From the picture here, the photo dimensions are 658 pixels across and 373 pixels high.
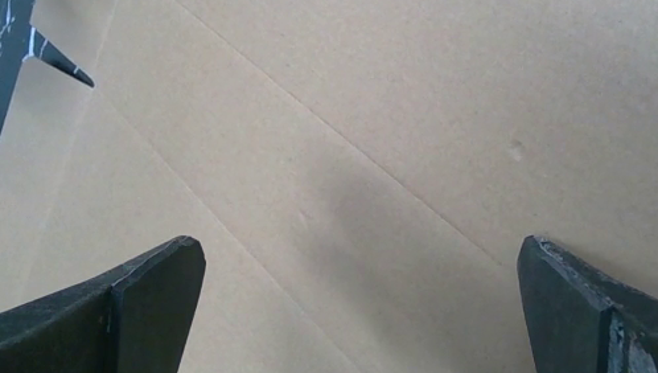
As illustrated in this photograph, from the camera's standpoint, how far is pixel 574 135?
0.14 m

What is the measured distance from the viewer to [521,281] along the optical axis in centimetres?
14.4

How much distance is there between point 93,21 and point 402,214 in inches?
7.53

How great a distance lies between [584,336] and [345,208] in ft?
0.33

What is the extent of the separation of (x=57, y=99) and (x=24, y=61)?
0.04 m

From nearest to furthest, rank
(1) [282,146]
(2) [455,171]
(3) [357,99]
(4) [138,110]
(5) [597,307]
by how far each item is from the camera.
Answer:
(5) [597,307]
(2) [455,171]
(3) [357,99]
(1) [282,146]
(4) [138,110]

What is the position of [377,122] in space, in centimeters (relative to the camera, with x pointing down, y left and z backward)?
(-2.0, -1.6, -18.0)

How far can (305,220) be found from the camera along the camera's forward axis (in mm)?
201

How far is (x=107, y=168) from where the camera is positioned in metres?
0.28

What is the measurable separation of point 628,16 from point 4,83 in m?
0.33

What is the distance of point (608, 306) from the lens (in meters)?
0.09

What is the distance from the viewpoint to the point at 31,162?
319 mm

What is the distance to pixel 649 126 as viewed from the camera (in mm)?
130

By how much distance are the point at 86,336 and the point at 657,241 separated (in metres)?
0.12

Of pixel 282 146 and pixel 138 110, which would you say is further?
pixel 138 110

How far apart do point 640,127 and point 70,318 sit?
0.13m

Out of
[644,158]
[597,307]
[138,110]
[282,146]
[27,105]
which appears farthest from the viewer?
[27,105]

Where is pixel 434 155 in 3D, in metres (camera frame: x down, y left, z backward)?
(-0.009, -0.031, -0.168)

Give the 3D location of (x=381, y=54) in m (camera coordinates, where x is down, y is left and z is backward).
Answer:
(-0.041, -0.017, -0.178)

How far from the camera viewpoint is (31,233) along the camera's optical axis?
1.050ft

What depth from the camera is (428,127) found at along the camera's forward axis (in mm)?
169

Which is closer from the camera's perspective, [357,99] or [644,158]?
[644,158]

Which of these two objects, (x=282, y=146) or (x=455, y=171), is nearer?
(x=455, y=171)
